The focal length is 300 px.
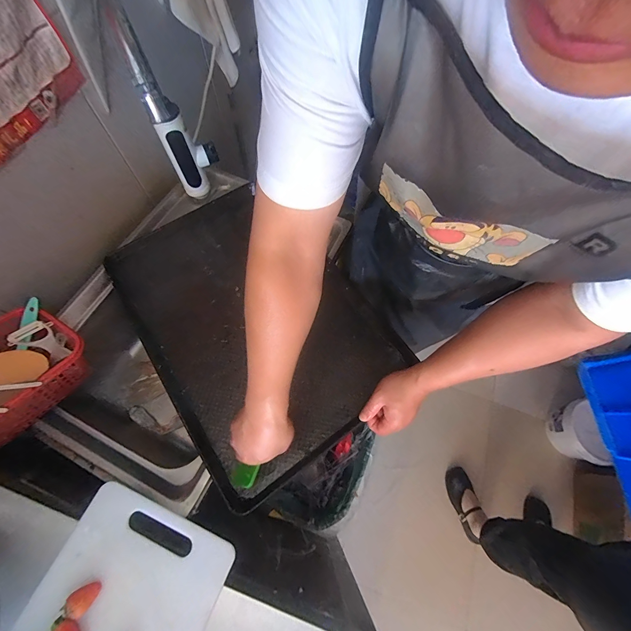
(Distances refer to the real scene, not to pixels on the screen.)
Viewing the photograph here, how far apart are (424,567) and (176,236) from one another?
4.664ft

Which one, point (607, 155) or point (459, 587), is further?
point (459, 587)

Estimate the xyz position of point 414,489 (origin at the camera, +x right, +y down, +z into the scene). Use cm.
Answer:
(39.8, 70.1, 122.6)

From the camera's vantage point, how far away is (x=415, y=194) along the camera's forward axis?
26.5 centimetres

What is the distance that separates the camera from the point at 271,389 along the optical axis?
0.382m

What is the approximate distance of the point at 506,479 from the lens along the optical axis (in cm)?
120.0

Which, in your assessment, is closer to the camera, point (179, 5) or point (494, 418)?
point (179, 5)

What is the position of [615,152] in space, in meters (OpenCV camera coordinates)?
(0.174, -0.094, 0.176)

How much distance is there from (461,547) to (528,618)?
0.820 ft

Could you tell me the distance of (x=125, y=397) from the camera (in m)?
0.708

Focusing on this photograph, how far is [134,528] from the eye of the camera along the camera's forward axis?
41.2 centimetres

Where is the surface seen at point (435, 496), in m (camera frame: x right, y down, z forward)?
(0.482, 0.729, 1.226)

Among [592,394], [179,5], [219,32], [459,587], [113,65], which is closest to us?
[592,394]

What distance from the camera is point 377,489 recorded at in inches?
47.94

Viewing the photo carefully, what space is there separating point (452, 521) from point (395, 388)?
42.19 inches

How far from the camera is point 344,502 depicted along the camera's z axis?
778mm

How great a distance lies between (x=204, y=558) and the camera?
1.308 ft

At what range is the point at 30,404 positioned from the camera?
49.7 centimetres

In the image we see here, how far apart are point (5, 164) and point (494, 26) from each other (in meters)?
0.687

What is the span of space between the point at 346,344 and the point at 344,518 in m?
0.479

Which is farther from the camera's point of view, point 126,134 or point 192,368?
point 126,134

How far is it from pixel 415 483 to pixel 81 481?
113.8 centimetres

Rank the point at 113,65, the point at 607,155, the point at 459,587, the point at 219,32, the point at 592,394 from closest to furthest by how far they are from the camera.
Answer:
the point at 607,155
the point at 592,394
the point at 113,65
the point at 219,32
the point at 459,587
